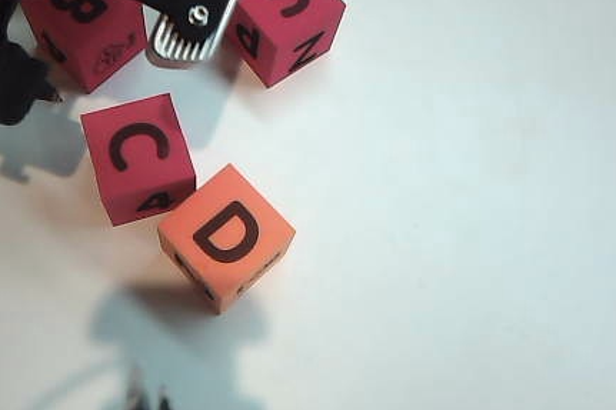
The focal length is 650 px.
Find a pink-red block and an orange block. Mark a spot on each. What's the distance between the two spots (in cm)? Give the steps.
Pink-red block: at (136, 140), depth ≈ 34.2 cm
Orange block: at (225, 235), depth ≈ 32.5 cm
Gap in the image plane ≈ 6.7 cm
Depth gap = 34.2 - 32.5 = 1.7 cm
Distance = sqrt(gap in the image plane^2 + depth gap^2) = sqrt(6.7^2 + 1.7^2) = 6.9 cm
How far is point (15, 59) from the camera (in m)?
0.25
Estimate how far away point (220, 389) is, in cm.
34.7
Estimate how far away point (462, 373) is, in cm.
35.2
